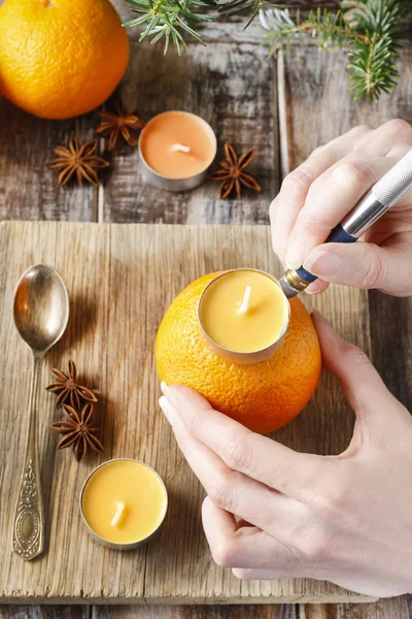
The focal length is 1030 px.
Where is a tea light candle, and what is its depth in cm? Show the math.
Pixel: (243, 315)
Opposite edges: (240, 268), (248, 362)
Apparent span = √((248 - 240)² + (362 - 268)²) = 94 px
Real span ≈ 3.8 cm
Distance from the camera = focal length × real span / apparent span = 1030 × 3.8 / 94 = 41.6 cm
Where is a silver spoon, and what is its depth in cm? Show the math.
Pixel: (40, 338)
Opposite edges: (26, 559), (42, 264)
Apparent span = √((42 - 26)² + (559 - 264)²) = 295 px
Real span ≈ 13.7 cm
Distance from the camera = focal length × real span / apparent span = 1030 × 13.7 / 295 = 47.8 cm
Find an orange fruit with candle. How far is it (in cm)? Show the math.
Pixel: (234, 381)
Opposite edges: (158, 335), (312, 391)
Apparent span = √((312 - 158)² + (391 - 335)²) = 164 px
Real span ≈ 6.7 cm
Distance from the camera = focal length × real span / apparent span = 1030 × 6.7 / 164 = 42.1 cm
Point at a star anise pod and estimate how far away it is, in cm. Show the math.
Pixel: (77, 162)
Opposite edges: (47, 163), (108, 162)
Apparent span = √((108 - 47)² + (163 - 162)²) = 61 px
Real span ≈ 3.1 cm
Distance from the camera = focal length × real span / apparent span = 1030 × 3.1 / 61 = 52.3 cm
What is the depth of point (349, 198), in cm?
40.4
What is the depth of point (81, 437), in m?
0.460
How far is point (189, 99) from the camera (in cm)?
55.5
